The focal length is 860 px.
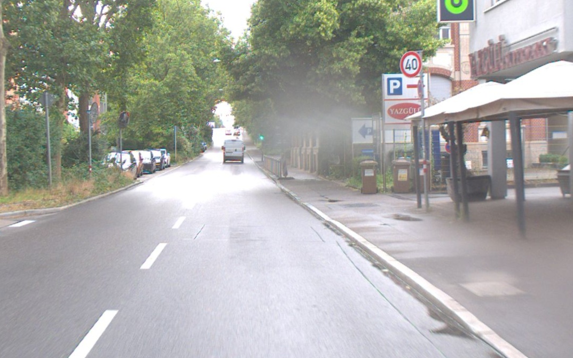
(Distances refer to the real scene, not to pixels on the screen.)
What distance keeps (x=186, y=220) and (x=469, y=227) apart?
6098 mm

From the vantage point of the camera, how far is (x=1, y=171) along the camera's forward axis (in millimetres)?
23406

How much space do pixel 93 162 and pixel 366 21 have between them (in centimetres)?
1377

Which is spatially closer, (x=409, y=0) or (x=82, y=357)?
(x=82, y=357)

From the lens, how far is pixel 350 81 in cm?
3773

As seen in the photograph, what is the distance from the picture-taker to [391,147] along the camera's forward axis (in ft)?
115

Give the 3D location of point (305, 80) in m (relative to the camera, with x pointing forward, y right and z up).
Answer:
(38.80, 0.85, 4.20)

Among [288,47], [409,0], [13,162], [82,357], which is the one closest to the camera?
[82,357]

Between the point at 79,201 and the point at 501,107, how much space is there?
14237 millimetres

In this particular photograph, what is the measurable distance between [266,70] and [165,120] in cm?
3779

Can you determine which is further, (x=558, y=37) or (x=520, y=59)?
(x=520, y=59)

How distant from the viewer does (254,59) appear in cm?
4153

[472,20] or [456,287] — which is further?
[472,20]

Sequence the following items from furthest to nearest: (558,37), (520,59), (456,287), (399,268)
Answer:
1. (520,59)
2. (558,37)
3. (399,268)
4. (456,287)

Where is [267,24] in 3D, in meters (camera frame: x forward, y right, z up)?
(40.32, -0.90, 6.93)

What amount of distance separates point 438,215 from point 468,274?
28.7 ft

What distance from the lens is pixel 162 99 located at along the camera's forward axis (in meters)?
74.4

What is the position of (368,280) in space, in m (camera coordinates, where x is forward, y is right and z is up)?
(10.48, 0.99, -1.16)

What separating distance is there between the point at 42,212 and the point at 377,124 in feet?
57.6

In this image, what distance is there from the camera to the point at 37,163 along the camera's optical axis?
85.4ft

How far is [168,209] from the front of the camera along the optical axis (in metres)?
22.3

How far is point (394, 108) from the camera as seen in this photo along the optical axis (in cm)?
2970

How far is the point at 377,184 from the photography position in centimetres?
2942
